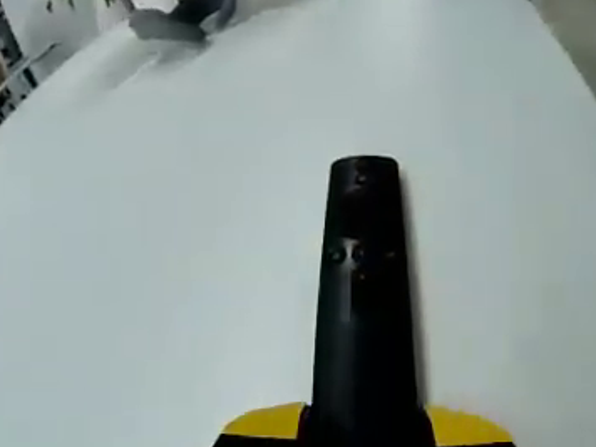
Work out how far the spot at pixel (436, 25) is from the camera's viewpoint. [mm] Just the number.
334
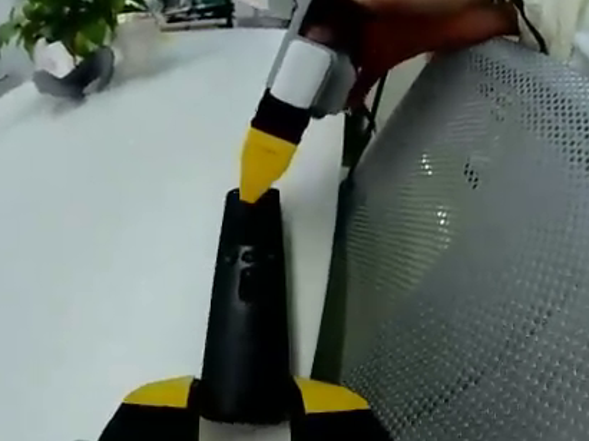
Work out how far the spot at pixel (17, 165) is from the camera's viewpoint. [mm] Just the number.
251
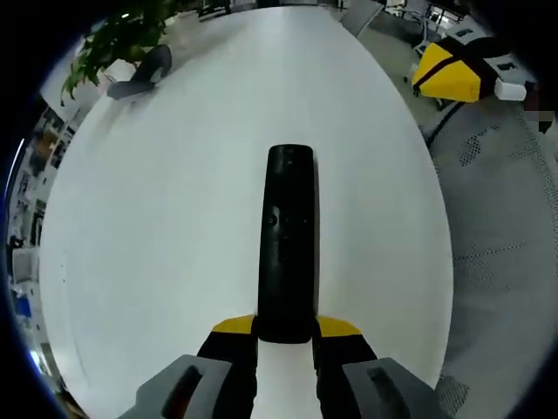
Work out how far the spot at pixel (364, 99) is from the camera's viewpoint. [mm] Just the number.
183
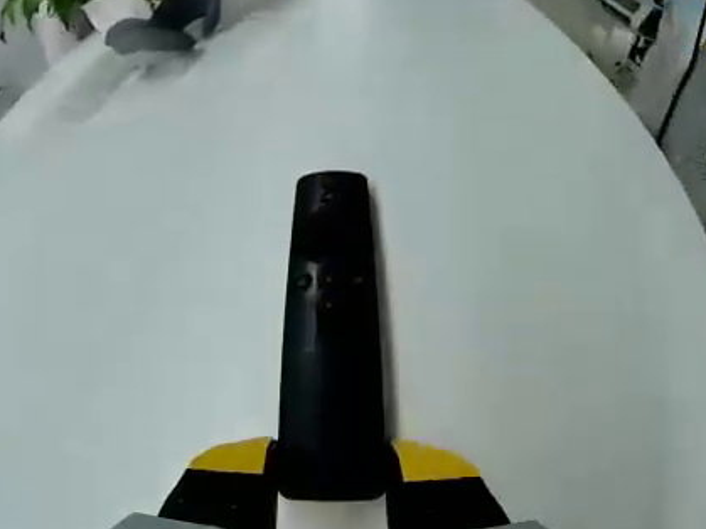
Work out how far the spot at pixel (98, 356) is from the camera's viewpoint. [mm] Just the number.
161
